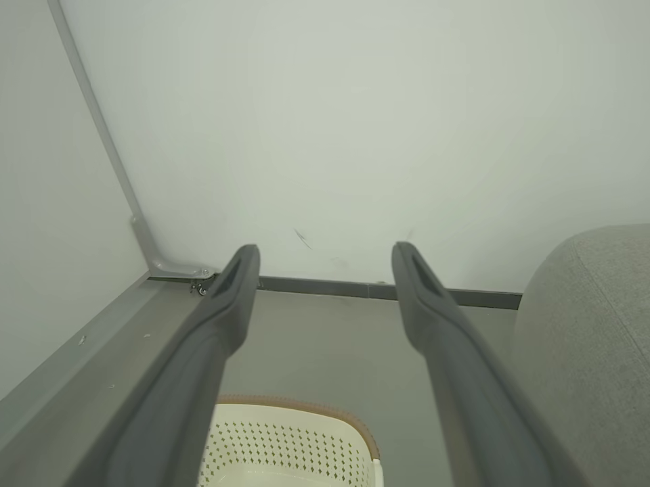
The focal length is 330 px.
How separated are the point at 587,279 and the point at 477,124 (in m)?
0.36

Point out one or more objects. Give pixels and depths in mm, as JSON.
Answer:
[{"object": "basket", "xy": [286, 439], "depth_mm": 530}, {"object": "seat", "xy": [632, 338], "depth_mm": 308}]

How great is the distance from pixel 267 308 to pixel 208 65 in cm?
60.9

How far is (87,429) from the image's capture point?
645 mm

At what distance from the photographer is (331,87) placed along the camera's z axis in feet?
2.19

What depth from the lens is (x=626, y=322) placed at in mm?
323

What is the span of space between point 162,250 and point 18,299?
1.336 feet

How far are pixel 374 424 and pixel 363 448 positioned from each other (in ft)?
0.61

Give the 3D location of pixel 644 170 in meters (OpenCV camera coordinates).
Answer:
(0.566, -0.131, 0.605)

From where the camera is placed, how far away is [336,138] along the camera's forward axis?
0.71 metres

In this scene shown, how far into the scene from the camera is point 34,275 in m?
0.69

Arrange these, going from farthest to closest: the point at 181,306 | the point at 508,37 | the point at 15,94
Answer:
1. the point at 181,306
2. the point at 15,94
3. the point at 508,37

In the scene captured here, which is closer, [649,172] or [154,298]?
[649,172]

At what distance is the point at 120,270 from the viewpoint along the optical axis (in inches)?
35.51

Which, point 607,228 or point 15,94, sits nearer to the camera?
point 607,228

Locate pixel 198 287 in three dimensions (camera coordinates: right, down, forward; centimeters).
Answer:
(-37.8, 13.0, 97.5)

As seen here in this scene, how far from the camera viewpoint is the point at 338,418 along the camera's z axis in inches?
18.45

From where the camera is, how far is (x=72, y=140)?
2.499 feet
